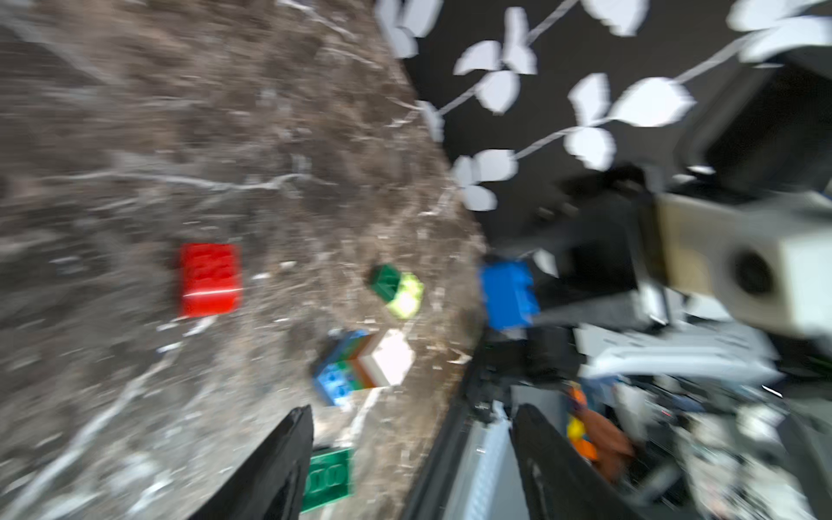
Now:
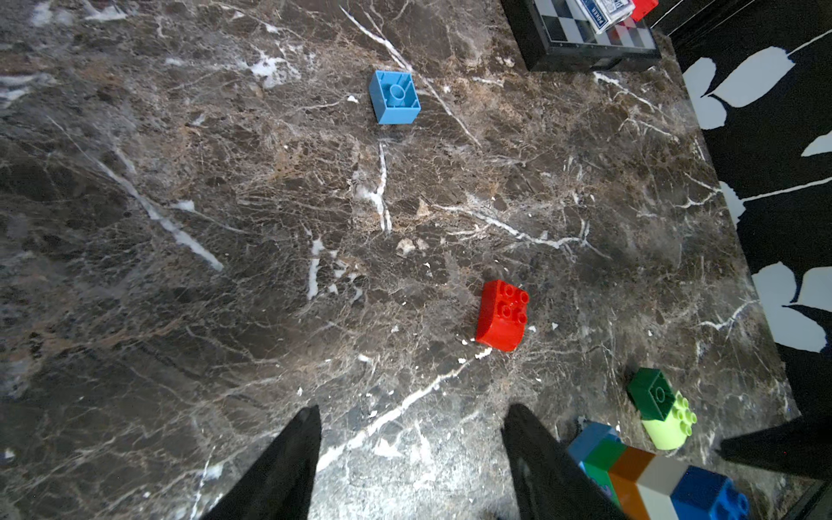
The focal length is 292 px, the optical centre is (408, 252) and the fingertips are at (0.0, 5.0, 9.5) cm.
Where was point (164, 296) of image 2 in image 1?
out of view
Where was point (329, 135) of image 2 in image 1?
out of view
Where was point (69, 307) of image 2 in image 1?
out of view
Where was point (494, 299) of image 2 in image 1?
[186, 266]
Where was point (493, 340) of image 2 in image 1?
[205, 308]
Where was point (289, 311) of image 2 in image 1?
out of view
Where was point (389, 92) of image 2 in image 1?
out of view
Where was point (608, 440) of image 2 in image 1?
[350, 337]
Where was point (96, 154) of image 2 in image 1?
out of view
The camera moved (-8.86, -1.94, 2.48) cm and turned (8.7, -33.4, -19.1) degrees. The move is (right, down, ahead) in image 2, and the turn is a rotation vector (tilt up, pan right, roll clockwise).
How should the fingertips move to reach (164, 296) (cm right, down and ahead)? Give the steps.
Same point in image 1: out of view, so can't triangulate
Estimated depth ≈ 16.2 cm
Right of the camera ≈ -13.6 cm
Down from the camera ≈ 2.3 cm
Offset = (right, down, depth) - fingertips = (-13.6, 2.3, 16.2) - (0.0, 5.0, 9.5) = (-13.6, -2.7, 6.7) cm
Between the fingers? no
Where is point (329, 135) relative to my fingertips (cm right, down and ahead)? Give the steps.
Same point in image 1: out of view, so can't triangulate
Estimated depth ≈ 22.4 cm
Right of the camera ≈ -6.0 cm
Down from the camera ≈ -8.4 cm
Offset = (right, down, depth) - fingertips = (-6.0, -8.4, 22.4) - (0.0, 5.0, 9.5) = (-6.0, -13.4, 12.9) cm
Between the fingers? no
